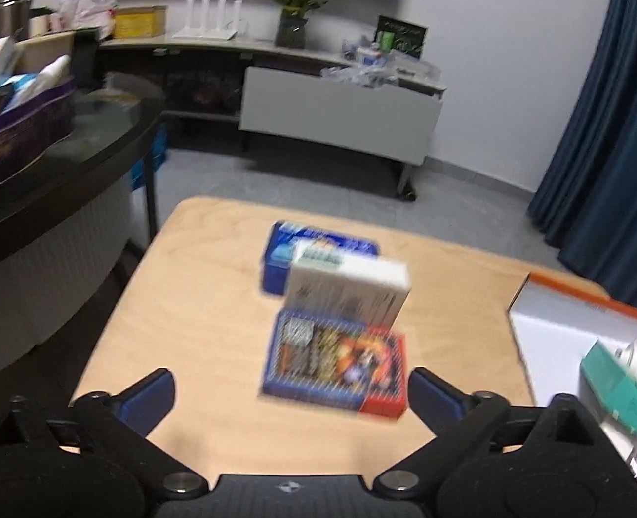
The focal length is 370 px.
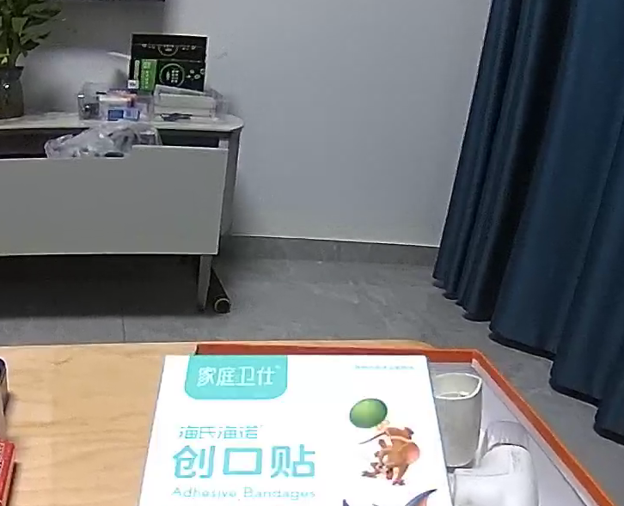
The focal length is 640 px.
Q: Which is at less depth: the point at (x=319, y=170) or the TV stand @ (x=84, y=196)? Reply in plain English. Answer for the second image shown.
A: Comparing the point at (x=319, y=170) and the TV stand @ (x=84, y=196), the smaller distance from the camera belongs to the TV stand @ (x=84, y=196).
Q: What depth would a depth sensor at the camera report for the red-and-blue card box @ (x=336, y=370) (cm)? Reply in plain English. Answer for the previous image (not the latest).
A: The image puts the red-and-blue card box @ (x=336, y=370) at a depth of 21.0cm.
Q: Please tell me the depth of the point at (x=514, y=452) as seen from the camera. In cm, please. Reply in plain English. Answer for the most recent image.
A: The distance between the lens and the point at (x=514, y=452) is 36.3cm.
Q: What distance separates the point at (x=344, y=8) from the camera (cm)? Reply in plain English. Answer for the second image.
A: The depth of the point at (x=344, y=8) is 168.9cm.
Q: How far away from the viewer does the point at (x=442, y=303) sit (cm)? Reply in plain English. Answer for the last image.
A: From the lens, the point at (x=442, y=303) is about 180.1cm away.
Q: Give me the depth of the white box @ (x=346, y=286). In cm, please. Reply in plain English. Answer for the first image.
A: Measured from the camera, the white box @ (x=346, y=286) is 22.7cm away.
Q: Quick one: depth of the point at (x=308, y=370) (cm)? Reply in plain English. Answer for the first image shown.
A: The camera is separated from the point at (x=308, y=370) by 20.5cm.
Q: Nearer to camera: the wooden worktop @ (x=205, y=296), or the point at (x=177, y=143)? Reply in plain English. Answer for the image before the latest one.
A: Of the wooden worktop @ (x=205, y=296) and the point at (x=177, y=143), nearest the camera position is the wooden worktop @ (x=205, y=296).
